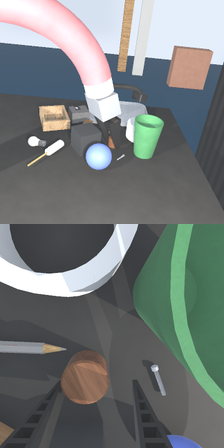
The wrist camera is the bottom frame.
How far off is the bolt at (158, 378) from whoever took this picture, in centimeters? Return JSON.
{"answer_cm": 15.3}

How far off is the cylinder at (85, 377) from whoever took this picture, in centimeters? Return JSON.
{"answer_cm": 12.3}

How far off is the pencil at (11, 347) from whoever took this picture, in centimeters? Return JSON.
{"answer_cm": 13.5}

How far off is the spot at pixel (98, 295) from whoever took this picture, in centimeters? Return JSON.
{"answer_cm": 14.0}

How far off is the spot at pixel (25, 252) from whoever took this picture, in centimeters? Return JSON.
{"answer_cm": 13.1}

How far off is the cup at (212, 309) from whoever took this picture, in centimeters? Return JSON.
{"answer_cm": 12.1}

